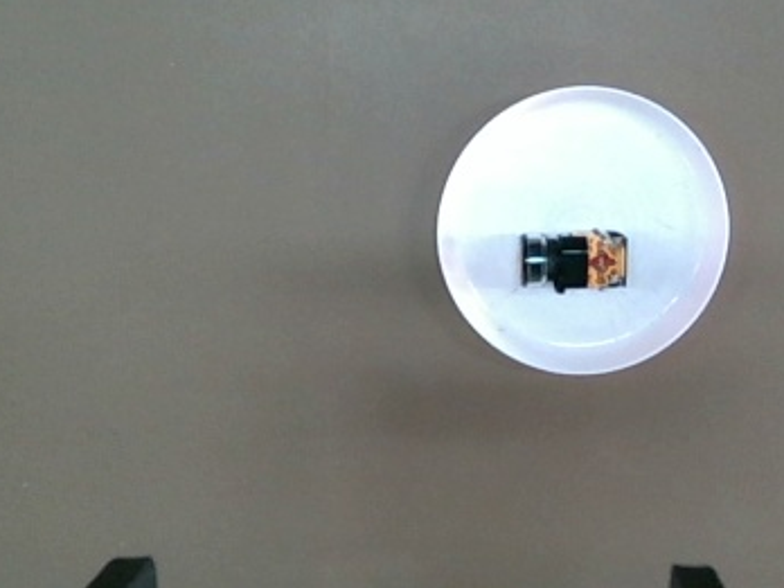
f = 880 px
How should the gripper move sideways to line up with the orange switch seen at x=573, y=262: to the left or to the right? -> Right
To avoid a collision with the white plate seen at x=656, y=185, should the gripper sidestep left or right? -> Left
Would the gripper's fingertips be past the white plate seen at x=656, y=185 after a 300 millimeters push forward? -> No
